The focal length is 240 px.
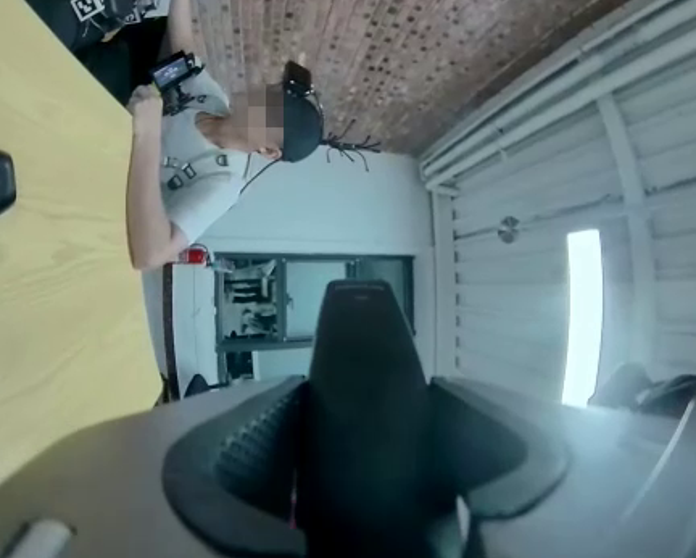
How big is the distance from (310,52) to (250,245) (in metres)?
1.650

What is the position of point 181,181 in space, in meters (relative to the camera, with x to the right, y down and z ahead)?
(-0.437, -0.245, 0.537)

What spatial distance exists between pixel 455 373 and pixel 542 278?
1.481 meters

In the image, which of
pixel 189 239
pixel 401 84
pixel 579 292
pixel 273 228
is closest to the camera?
pixel 189 239

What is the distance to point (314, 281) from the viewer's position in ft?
8.475

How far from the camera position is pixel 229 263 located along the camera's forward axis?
7.629 ft

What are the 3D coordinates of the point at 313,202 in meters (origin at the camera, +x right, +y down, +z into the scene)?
(-0.348, -0.755, 2.316)

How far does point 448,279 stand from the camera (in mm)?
2541

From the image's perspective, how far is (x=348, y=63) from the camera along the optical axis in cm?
124.9

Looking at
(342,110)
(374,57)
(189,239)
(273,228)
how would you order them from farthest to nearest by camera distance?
(273,228) → (342,110) → (374,57) → (189,239)

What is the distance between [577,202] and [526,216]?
0.453 metres

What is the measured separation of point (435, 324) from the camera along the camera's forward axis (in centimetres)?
249.5

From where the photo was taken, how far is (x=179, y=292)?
2.001m

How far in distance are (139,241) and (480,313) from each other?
8.236 feet

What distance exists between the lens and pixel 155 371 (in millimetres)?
500

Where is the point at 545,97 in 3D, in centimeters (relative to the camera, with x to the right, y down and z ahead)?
(125.0, -114.4, 101.6)

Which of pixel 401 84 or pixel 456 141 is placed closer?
pixel 401 84

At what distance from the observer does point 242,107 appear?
508 millimetres

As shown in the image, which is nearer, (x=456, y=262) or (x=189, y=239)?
(x=189, y=239)

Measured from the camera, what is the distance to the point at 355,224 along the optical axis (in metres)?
2.431

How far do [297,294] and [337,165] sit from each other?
4.642 feet

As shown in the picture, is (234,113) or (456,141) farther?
(456,141)

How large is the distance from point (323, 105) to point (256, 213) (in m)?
1.136
